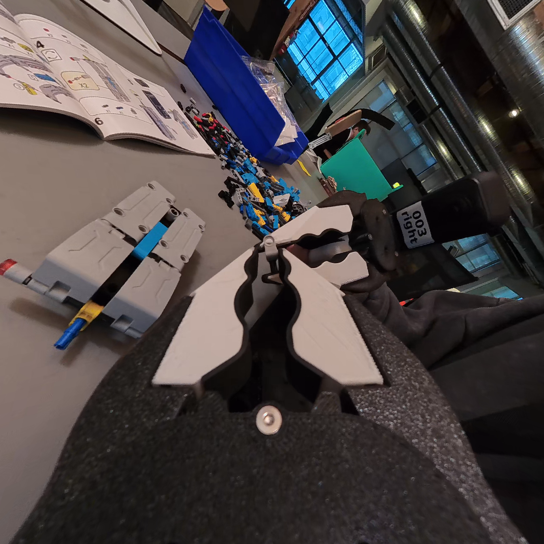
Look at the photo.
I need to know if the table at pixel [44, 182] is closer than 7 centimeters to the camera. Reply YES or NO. NO
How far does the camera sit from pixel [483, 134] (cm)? I'd estimate 404.7 centimeters.
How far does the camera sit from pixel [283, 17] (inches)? Depth: 56.8 inches.
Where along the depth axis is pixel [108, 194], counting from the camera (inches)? Approximately 7.4 inches.
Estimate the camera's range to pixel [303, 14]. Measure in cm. Looks like 331.4 centimeters.
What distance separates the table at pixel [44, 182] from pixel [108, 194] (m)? roughly 0.038 meters
